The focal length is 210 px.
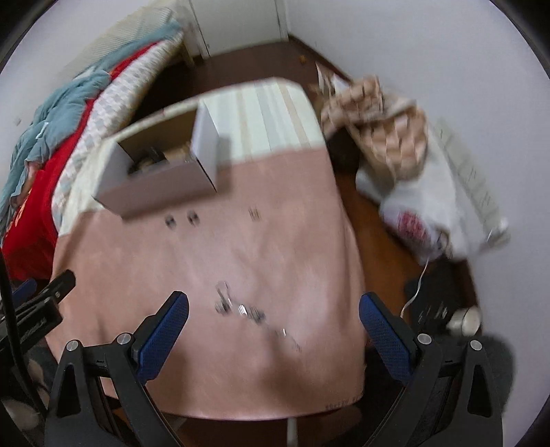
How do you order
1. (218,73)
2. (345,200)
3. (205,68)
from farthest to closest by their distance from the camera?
(205,68), (218,73), (345,200)

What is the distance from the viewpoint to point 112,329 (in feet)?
0.696

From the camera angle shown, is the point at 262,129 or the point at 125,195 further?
the point at 262,129

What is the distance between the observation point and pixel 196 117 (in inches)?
10.75

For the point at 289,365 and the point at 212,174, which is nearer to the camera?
the point at 289,365

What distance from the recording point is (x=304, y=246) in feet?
0.742

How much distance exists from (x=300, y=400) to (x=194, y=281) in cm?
17.6

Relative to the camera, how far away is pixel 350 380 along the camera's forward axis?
0.540 feet

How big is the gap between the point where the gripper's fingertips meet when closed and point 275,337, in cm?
9.2

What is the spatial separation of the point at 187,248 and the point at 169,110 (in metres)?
0.349

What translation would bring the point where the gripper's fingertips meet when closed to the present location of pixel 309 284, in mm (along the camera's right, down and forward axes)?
(36, 15, 81)

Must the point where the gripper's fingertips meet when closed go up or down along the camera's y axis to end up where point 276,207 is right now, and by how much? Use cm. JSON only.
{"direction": "up", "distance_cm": 6.8}

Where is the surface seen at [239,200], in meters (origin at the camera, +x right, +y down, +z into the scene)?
(-0.042, -0.041, 0.259)

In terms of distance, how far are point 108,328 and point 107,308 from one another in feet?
0.099

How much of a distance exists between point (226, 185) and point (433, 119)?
730 mm

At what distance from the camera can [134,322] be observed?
214 mm

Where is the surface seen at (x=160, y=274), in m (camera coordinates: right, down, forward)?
(-0.141, 0.051, 0.235)

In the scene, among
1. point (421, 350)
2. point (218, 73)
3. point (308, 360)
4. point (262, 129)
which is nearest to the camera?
point (421, 350)

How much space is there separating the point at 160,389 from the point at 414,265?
74.7 centimetres

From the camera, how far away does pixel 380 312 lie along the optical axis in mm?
84

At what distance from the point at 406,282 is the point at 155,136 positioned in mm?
763

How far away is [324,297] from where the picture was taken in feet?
0.664

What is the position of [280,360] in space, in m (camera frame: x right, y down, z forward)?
(0.007, 0.125, 0.183)

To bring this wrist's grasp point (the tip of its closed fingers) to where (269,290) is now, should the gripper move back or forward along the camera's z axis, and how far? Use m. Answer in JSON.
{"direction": "forward", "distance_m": 0.083}

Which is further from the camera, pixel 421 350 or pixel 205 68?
pixel 205 68

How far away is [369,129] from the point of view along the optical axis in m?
0.620

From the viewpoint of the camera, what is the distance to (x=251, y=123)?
0.314 meters
